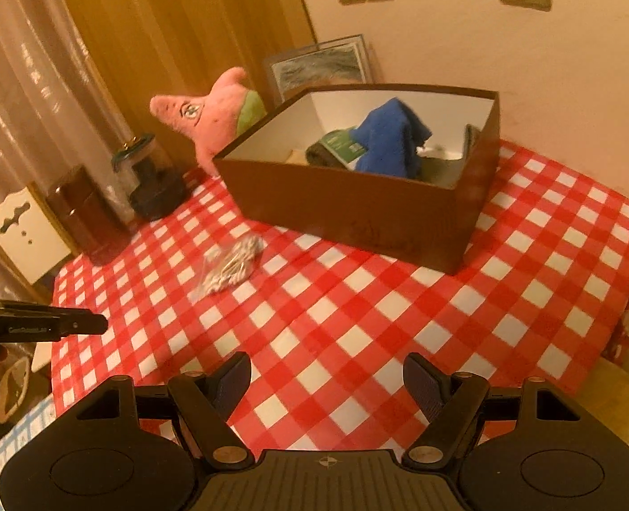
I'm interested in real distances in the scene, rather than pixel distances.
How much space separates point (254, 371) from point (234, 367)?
240 mm

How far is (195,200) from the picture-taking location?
631 mm

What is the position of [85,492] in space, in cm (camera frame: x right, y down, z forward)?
(-4.0, 4.0, 3.6)

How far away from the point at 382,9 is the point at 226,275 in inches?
22.47

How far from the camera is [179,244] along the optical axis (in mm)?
545

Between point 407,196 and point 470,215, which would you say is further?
point 470,215

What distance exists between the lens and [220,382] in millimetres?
100

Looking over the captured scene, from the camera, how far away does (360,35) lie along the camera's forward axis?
584 mm

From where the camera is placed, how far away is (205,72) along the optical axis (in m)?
0.645

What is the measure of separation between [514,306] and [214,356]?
33.3 centimetres

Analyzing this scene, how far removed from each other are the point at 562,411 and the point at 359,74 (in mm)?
703

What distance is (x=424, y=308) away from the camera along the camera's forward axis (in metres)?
0.324

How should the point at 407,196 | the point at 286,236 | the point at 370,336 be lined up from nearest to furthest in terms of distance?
1. the point at 407,196
2. the point at 370,336
3. the point at 286,236

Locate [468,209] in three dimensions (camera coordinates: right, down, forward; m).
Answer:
(0.157, -0.049, 0.316)

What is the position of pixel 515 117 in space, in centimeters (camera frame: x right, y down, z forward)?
(32.3, -23.2, 44.2)

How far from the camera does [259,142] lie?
51.3cm

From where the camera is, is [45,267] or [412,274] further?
[45,267]

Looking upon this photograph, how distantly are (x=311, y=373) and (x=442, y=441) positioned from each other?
270mm

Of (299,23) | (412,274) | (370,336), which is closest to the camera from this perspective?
(370,336)

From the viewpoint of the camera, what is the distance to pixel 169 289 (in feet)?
1.554

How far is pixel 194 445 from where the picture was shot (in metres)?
0.061

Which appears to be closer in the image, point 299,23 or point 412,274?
point 412,274

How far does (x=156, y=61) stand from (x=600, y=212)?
2.742 ft
